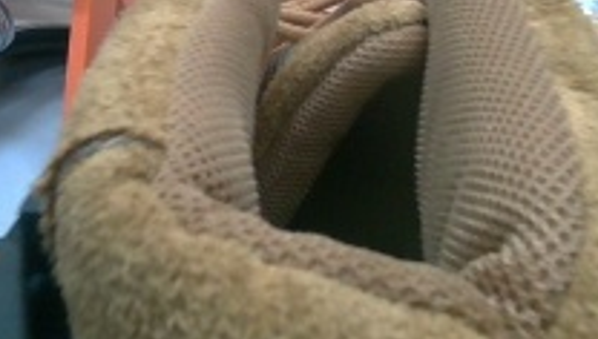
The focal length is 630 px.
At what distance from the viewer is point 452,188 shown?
72mm

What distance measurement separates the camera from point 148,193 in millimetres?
63

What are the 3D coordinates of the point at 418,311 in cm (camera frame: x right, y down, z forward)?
(1.1, 1.3, 5.8)

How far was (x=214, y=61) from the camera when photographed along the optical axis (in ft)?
0.252

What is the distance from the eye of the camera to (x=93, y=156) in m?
0.066

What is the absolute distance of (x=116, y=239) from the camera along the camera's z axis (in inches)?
2.41

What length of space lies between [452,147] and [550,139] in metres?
0.011

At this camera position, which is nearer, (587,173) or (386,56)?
(587,173)

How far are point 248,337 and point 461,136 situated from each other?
0.035 metres

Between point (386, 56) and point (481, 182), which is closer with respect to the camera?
point (481, 182)

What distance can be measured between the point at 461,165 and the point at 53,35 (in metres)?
0.260

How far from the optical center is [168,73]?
7.3cm

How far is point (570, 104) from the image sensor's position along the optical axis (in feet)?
0.230

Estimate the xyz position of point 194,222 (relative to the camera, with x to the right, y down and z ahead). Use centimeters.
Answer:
(-1.0, 0.5, 6.2)

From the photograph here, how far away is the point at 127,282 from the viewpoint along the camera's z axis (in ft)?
0.195

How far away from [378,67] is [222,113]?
0.097ft

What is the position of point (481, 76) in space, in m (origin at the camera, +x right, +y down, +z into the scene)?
(0.021, -0.011, 0.074)

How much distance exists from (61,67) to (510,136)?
0.285 meters

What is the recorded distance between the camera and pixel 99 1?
0.777ft
